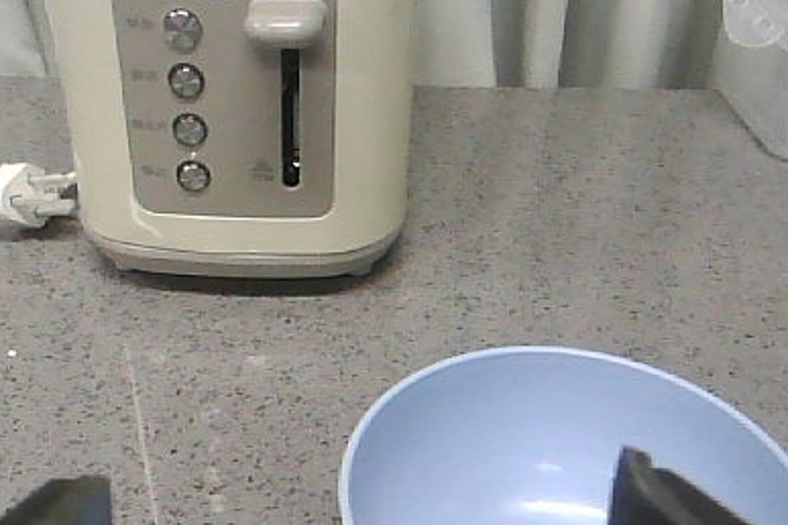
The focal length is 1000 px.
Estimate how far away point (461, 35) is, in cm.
64.0
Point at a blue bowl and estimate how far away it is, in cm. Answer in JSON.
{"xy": [479, 467], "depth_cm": 33.8}
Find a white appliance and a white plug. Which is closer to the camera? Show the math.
White appliance: at (229, 3), depth ≈ 36.9 cm
White plug: at (21, 196), depth ≈ 47.4 cm
Comparison: 36.9 < 47.4
Closer to the camera: white appliance
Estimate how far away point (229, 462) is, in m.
0.365
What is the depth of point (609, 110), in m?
0.630
